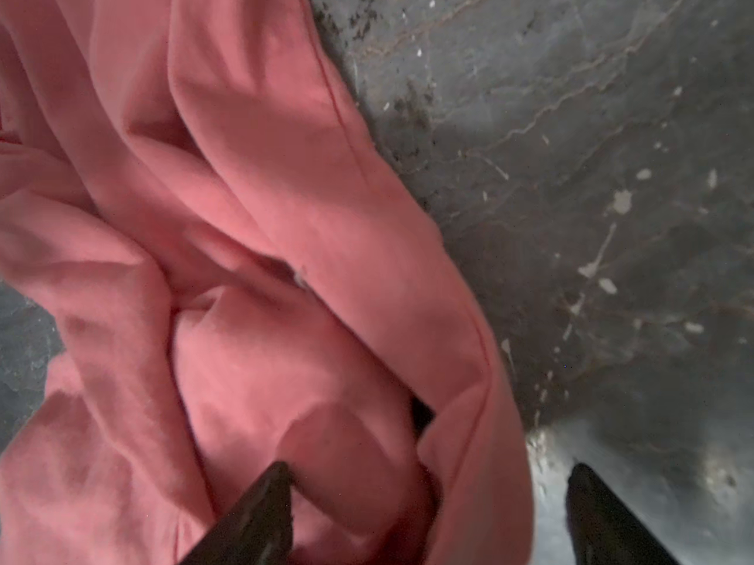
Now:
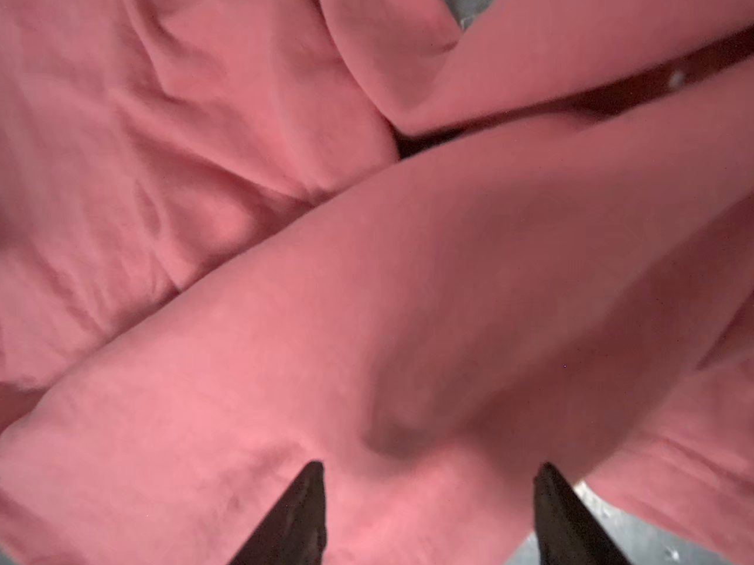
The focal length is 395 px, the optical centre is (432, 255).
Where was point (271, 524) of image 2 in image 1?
on the gripper
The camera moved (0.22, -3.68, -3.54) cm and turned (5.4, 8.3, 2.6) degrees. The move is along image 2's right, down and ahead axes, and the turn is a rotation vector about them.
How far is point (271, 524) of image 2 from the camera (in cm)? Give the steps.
In image 1: it moves with the camera, so can't triangulate
Depth by eye ≈ 7.2 cm
